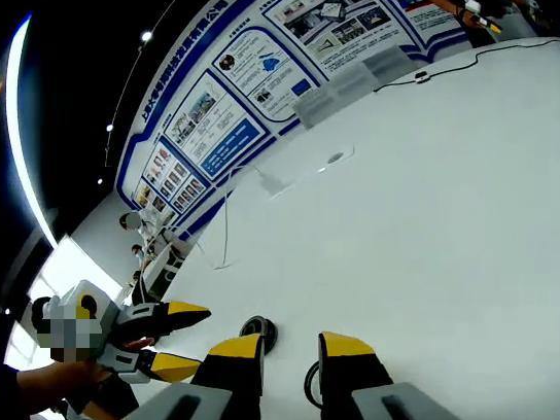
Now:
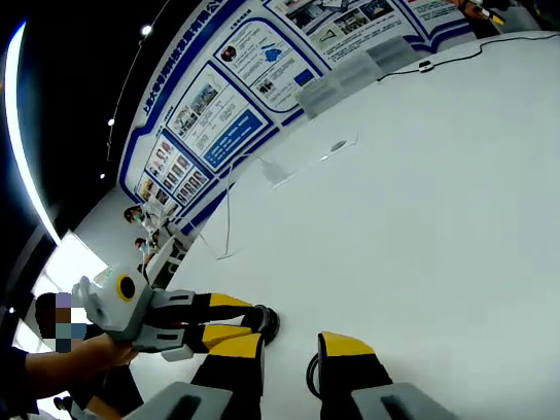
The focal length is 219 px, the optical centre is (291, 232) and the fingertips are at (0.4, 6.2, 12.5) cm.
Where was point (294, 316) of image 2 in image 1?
[293, 325]
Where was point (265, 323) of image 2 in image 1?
[264, 333]
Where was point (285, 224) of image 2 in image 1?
[284, 235]
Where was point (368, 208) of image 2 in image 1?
[365, 220]
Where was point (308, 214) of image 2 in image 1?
[306, 225]
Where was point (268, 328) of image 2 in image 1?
[266, 338]
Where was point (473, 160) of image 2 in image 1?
[468, 171]
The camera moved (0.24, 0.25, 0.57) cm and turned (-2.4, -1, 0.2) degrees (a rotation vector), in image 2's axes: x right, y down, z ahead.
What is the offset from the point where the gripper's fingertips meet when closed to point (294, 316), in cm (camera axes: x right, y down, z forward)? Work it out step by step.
In image 1: (293, 325)
Lens distortion: small
Without the rotation = (293, 325) rotated by (2.4, 1, -0.2) degrees = (297, 314)
Disparity in x = 297 - 294 = 3 px, too small to triangulate
Depth ≈ 20.0 cm
Right of the camera ≈ 0.3 cm
Down from the camera ≈ 8.1 cm
Offset = (right, down, depth) - fingertips = (0.3, 8.1, 20.0) - (0.4, 6.2, 12.5) = (-0.1, 1.9, 7.5) cm
Between the fingers? no
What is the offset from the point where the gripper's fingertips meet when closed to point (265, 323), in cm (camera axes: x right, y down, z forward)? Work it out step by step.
In image 1: (264, 333)
Lens distortion: small
Without the rotation = (264, 333) rotated by (2.4, 1, -0.2) degrees = (269, 322)
Disparity in x = 269 - 265 = 4 px, too small to triangulate
Depth ≈ 19.4 cm
Right of the camera ≈ -2.5 cm
Down from the camera ≈ 8.6 cm
Offset = (right, down, depth) - fingertips = (-2.5, 8.6, 19.4) - (0.4, 6.2, 12.5) = (-2.9, 2.4, 6.9) cm
Between the fingers? no
